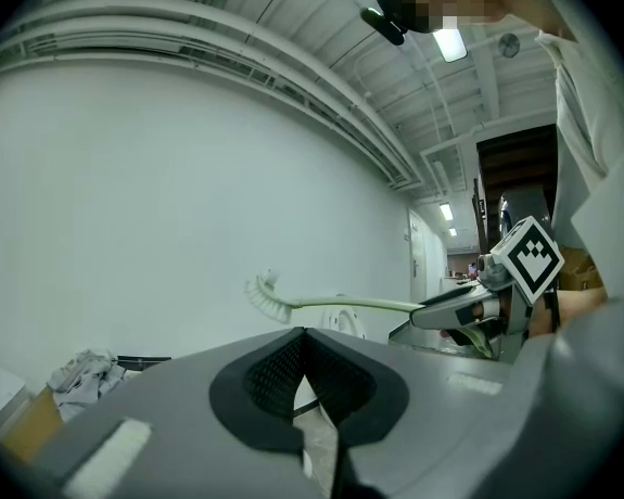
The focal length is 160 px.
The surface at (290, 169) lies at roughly 113 cm from the camera.
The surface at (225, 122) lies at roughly 82 cm from the camera.
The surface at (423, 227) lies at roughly 356 cm from the camera.
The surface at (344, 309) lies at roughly 121 cm from the camera.
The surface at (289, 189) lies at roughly 111 cm from the camera.
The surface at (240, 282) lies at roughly 84 cm from the camera.
